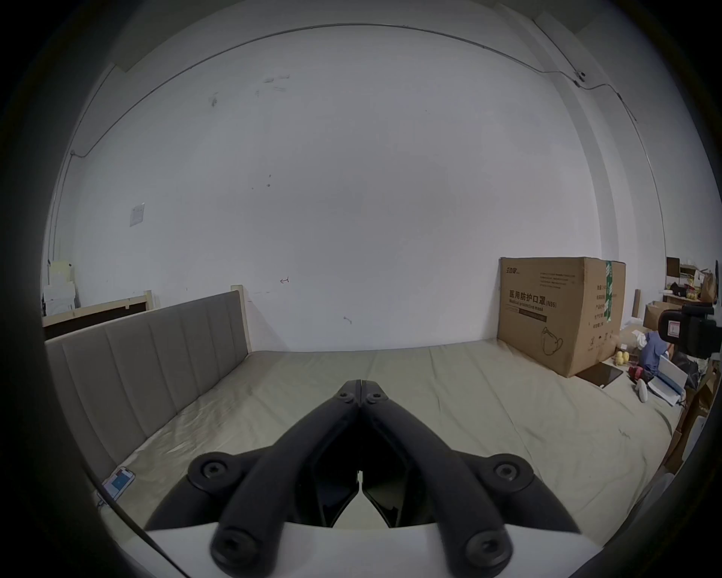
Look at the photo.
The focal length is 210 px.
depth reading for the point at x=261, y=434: 45.9 centimetres.
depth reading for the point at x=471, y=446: 38.7 centimetres.
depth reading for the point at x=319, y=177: 101.9 centimetres.
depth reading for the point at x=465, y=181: 103.8 centimetres.
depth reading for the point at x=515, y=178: 103.4 centimetres.
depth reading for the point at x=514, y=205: 105.6 centimetres.
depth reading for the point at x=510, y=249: 108.8 centimetres.
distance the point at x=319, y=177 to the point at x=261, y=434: 114.1 centimetres.
